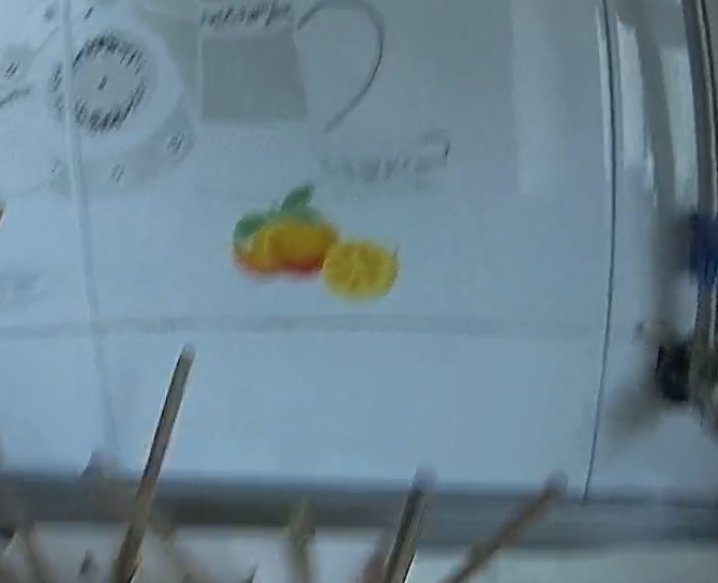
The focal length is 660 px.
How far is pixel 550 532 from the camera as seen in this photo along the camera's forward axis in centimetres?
39.9

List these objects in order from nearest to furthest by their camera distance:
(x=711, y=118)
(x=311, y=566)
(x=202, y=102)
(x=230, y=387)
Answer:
1. (x=311, y=566)
2. (x=711, y=118)
3. (x=202, y=102)
4. (x=230, y=387)

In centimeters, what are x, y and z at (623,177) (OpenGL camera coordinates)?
(16.1, 7.8, -38.1)

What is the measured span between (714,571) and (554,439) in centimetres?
14.9

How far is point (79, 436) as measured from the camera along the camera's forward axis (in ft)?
1.424

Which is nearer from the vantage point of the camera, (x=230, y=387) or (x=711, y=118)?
(x=711, y=118)

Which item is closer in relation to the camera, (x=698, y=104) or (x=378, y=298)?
(x=698, y=104)

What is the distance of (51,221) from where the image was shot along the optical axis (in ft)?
1.334

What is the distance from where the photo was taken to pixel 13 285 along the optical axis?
0.416m

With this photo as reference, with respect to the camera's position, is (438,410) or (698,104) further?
(438,410)

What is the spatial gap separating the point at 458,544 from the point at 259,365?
0.173 m

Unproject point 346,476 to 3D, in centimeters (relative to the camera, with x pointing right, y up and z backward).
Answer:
(-0.7, -12.2, -42.7)

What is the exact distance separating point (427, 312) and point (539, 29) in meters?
0.192

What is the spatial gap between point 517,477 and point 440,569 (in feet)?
0.262

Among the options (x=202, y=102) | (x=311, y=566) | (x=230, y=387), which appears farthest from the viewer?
(x=230, y=387)

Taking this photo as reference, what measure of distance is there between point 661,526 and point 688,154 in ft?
0.788

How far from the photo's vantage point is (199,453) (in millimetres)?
431

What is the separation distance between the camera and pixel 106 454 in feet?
1.429

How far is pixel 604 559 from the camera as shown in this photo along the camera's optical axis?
15.12 inches

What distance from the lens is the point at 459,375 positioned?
1.345 feet

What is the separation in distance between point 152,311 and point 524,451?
0.847ft

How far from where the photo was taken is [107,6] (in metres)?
0.379

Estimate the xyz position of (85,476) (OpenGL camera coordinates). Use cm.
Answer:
(-19.7, -12.9, -43.4)
